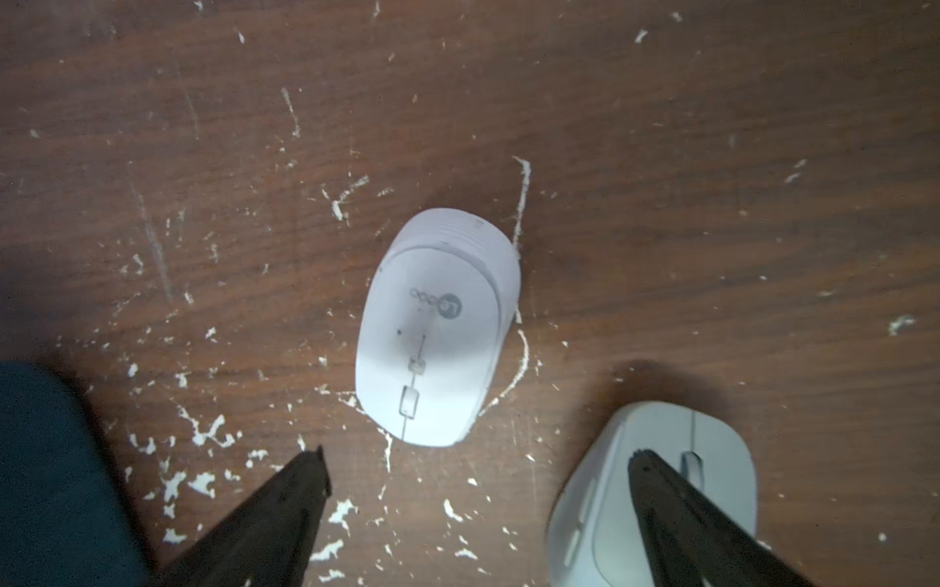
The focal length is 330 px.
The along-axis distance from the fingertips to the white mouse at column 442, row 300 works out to 2 inches.
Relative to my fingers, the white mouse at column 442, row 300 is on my left.
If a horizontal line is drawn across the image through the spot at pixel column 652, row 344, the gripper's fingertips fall below it.
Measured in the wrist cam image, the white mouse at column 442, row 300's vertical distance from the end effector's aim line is 1 inch up.
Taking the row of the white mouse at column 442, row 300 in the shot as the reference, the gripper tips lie below it.
